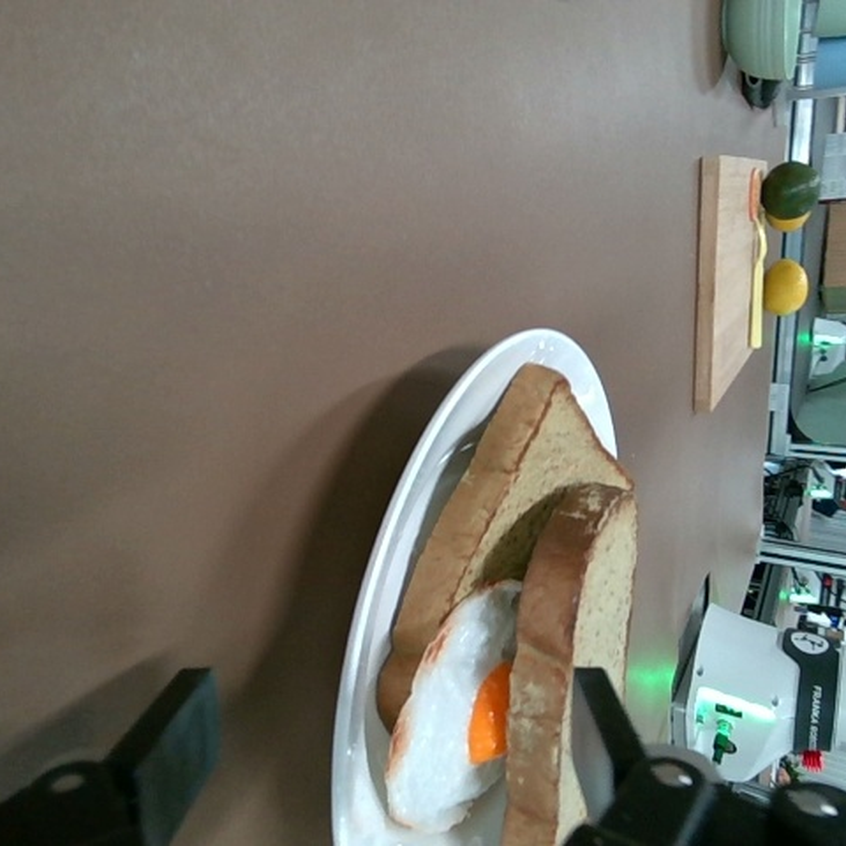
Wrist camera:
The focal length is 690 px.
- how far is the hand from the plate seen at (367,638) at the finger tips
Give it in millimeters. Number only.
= 14
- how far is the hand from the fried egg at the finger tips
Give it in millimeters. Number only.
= 63
